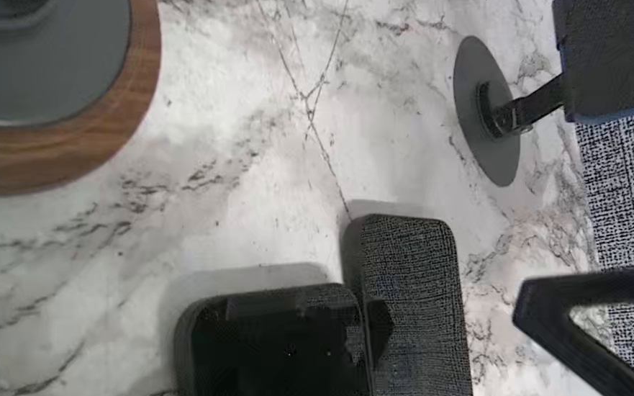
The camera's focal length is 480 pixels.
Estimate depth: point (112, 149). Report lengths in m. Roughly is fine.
0.12
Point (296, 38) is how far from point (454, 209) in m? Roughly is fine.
0.12
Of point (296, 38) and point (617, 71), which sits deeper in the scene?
point (617, 71)
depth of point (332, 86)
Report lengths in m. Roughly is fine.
0.20
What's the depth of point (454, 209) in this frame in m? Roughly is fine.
0.26
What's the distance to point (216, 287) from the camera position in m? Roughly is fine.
0.14
